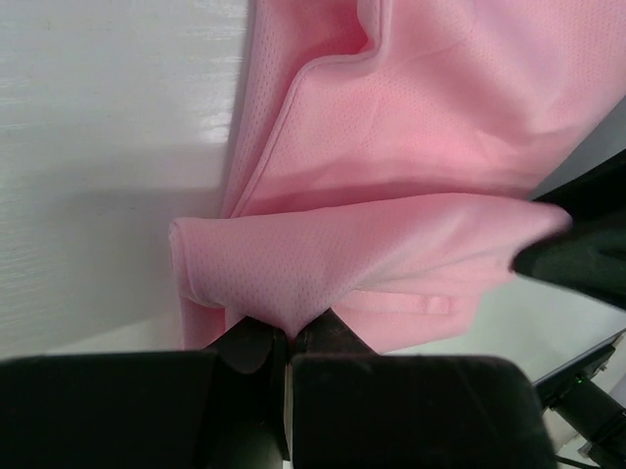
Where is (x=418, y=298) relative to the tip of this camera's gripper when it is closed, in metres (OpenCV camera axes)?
(0.054, 0.011, 0.029)

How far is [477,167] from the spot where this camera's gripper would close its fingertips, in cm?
9.0

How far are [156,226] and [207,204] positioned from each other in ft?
0.054

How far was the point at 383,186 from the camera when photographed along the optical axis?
0.145m

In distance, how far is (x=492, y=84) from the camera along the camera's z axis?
13.1 centimetres

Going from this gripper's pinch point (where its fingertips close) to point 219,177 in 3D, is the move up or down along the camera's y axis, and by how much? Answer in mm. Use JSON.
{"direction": "up", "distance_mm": 35}

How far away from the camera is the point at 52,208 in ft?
0.328

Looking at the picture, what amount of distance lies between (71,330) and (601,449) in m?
0.569

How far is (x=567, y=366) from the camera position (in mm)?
495

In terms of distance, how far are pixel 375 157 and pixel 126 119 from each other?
0.080 m

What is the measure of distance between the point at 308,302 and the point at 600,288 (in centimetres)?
15.3

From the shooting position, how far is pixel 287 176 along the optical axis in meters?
0.123

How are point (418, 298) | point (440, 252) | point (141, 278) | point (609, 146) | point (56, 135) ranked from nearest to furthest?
point (56, 135)
point (141, 278)
point (440, 252)
point (418, 298)
point (609, 146)

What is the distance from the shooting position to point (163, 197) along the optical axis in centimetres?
11.3

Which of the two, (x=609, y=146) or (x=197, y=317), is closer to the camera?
(x=197, y=317)

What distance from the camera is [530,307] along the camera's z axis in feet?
1.010

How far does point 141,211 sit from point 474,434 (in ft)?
0.348

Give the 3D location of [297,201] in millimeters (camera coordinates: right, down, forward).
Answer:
(-6, -13, 131)

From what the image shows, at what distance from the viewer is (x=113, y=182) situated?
103mm

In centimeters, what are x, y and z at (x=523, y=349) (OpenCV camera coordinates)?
(19.8, 10.4, 36.2)

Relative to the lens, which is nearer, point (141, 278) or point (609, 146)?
point (141, 278)

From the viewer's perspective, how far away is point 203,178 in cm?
11.4

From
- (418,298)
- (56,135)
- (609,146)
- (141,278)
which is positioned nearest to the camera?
(56,135)

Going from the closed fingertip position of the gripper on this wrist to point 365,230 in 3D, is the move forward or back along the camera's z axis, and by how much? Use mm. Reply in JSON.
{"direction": "back", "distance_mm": 29}

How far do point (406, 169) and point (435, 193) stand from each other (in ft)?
0.051

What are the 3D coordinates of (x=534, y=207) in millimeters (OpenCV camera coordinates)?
(100, -15, 173)

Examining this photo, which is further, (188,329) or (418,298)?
(418,298)
